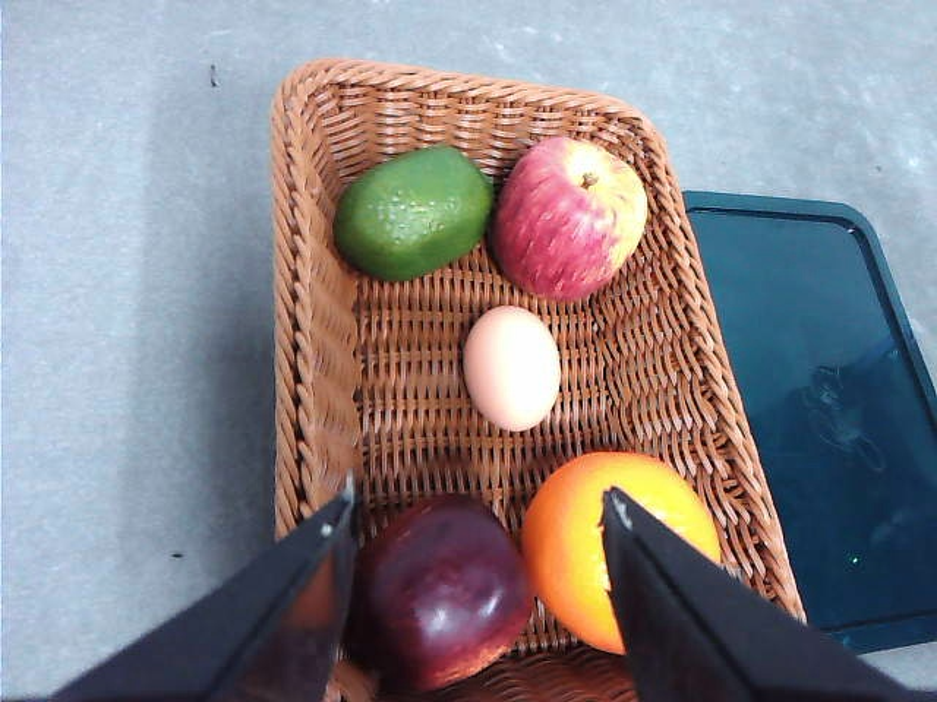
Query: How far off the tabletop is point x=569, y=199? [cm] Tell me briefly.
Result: Its height is 8.2 cm.
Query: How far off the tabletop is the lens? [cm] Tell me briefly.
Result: The camera is at 30.2 cm.
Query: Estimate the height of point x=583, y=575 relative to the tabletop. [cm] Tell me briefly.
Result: It's 6.4 cm up.
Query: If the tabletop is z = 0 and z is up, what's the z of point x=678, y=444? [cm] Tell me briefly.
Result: It's 3.9 cm up.
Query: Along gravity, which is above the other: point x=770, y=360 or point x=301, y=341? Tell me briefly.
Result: It's point x=301, y=341.
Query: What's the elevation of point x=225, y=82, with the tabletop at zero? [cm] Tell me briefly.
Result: It's 0.0 cm up.
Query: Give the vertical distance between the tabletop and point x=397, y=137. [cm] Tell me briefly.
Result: Its height is 3.8 cm.
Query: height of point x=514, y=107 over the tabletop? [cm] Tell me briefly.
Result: It's 5.9 cm up.
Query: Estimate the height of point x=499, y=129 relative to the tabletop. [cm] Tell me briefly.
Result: It's 4.8 cm up.
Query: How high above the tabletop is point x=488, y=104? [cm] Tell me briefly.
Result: It's 6.0 cm up.
